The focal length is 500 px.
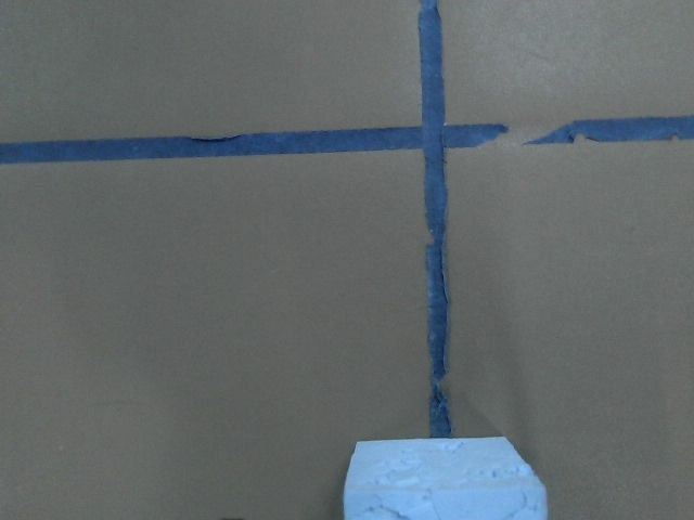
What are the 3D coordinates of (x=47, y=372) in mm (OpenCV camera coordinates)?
(-133, 50, 221)

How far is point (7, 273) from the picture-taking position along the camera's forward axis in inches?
8.87

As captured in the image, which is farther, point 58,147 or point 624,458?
point 58,147

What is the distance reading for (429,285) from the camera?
21.4 cm

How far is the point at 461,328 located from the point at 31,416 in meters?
0.191

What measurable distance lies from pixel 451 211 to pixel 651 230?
0.083 metres

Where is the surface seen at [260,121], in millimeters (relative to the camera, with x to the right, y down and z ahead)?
(-39, -61, 224)

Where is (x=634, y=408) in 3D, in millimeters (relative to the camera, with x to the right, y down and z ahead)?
(118, 62, 206)

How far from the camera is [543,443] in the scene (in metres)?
0.207

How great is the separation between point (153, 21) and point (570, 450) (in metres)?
0.263

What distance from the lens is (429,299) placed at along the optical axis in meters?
0.214

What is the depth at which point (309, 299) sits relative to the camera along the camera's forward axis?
8.54 inches

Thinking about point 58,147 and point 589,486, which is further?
point 58,147

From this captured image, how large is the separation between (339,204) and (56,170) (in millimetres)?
130

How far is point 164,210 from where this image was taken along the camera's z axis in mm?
224

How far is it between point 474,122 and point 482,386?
113 mm

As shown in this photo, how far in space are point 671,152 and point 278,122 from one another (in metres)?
0.170

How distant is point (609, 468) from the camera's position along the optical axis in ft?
0.670

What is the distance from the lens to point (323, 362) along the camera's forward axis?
8.45 inches

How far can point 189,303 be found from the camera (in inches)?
8.66
